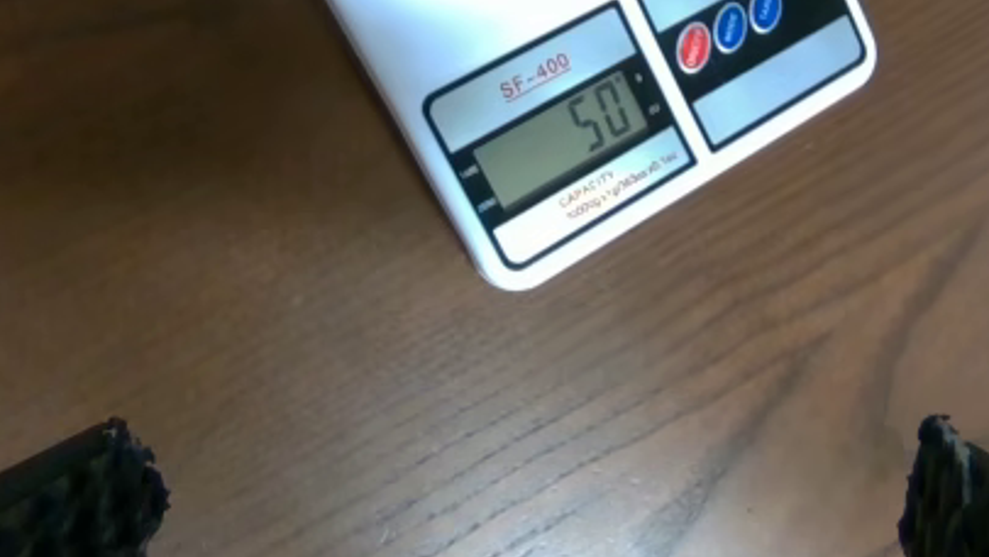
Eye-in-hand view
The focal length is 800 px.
What is the depth gap between the gripper fingertips and the scale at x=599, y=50, along the approach direction only?
A) 64.4 centimetres
B) 7.7 centimetres
C) 15.7 centimetres
D) 31.8 centimetres
Answer: C
teleop check: sideways distance from claw to the display? Measure in centimetres.
Answer: 1.5 centimetres to the right.
Need depth of the display from the camera.
A) 23.1 centimetres
B) 35.8 centimetres
C) 14.8 centimetres
D) 9.6 centimetres
Answer: A
